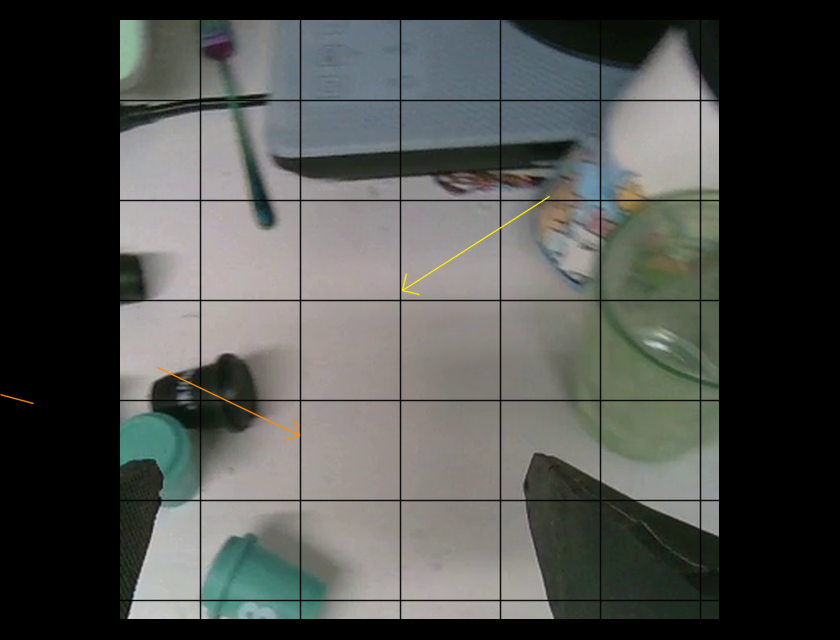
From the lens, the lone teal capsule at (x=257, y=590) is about 24.4 cm away.
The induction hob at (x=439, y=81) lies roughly 26.5 cm from the fingertips.
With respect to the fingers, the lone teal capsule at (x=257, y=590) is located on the left.
